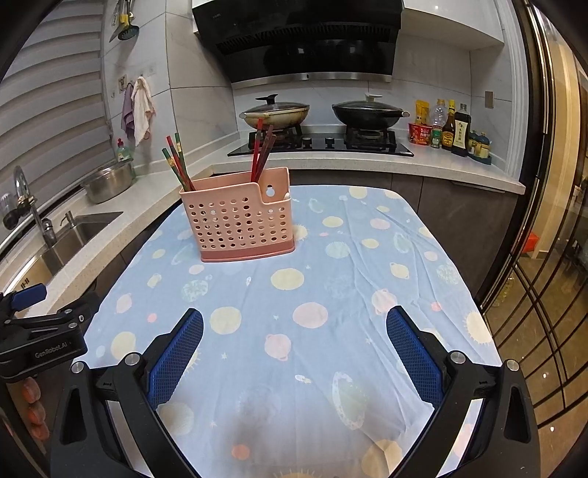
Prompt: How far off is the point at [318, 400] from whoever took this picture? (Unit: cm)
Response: around 20.8 cm

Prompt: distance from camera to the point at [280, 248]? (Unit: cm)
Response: around 42.0 cm

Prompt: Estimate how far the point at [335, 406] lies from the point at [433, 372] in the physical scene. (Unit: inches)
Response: around 7.3 in

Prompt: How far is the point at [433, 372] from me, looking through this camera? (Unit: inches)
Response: around 2.5 in

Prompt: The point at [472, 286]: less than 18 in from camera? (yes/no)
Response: no

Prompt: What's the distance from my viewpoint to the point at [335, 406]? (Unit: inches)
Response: around 7.8 in

